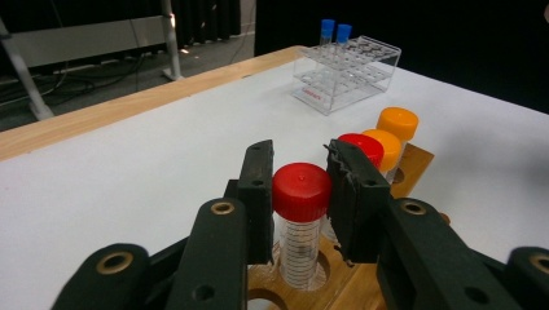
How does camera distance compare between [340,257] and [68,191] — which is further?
[68,191]

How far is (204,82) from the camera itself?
50.3cm

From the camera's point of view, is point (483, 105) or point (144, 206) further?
point (483, 105)

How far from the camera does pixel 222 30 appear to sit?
2470 millimetres

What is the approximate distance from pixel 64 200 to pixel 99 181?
3.2 cm

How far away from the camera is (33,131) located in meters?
0.35

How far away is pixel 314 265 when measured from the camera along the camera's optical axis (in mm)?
103

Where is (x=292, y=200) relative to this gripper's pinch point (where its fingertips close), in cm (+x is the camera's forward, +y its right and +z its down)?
(-3.0, -0.4, 0.6)

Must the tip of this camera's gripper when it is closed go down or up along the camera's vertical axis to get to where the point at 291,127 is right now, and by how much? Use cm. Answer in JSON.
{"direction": "up", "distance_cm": 4.5}

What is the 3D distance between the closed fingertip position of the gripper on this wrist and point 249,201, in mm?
44

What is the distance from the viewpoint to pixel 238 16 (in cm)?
252.1

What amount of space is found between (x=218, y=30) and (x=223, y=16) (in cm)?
12.6

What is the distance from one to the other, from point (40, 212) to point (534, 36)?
105.7 cm

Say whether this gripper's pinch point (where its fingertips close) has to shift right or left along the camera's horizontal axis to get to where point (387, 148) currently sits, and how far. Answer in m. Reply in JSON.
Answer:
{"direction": "right", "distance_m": 0.043}

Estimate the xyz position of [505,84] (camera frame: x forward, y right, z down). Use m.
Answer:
(0.792, 0.656, -0.202)

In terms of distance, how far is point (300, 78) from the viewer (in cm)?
42.2

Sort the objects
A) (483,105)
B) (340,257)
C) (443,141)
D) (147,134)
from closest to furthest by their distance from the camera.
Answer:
1. (340,257)
2. (147,134)
3. (443,141)
4. (483,105)

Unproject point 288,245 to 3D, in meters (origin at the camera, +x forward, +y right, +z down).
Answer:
(0.096, 0.005, 0.031)

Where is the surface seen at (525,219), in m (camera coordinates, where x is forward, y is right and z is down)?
(0.274, 0.246, 0.064)

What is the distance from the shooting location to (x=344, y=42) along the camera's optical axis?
35.9cm

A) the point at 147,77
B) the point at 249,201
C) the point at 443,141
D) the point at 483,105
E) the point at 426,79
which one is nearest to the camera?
the point at 249,201

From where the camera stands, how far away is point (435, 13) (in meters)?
0.87

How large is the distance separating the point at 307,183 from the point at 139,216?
8.06 inches

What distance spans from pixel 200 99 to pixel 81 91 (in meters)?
1.61

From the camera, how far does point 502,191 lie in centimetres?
30.4

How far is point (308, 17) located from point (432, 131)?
1.09m

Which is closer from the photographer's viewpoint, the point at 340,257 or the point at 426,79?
the point at 340,257
